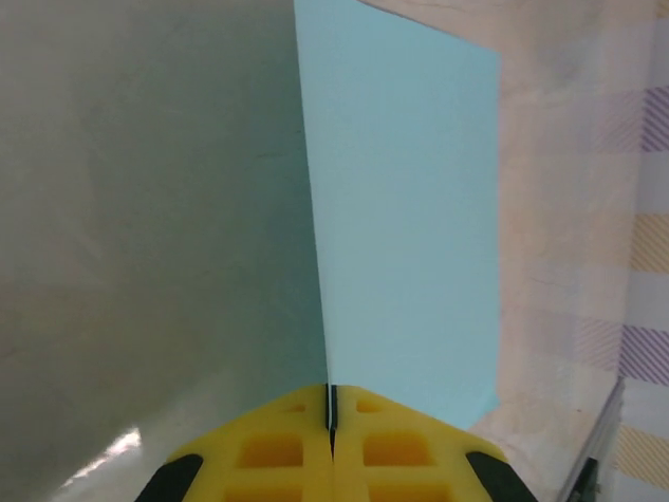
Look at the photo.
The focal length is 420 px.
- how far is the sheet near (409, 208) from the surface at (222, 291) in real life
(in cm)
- 8.5 cm
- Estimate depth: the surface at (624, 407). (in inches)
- 26.6 in
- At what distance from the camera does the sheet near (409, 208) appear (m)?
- 0.161 m
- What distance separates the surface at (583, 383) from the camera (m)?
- 0.437 m
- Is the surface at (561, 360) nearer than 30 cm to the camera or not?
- no
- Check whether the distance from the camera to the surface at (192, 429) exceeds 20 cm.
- no
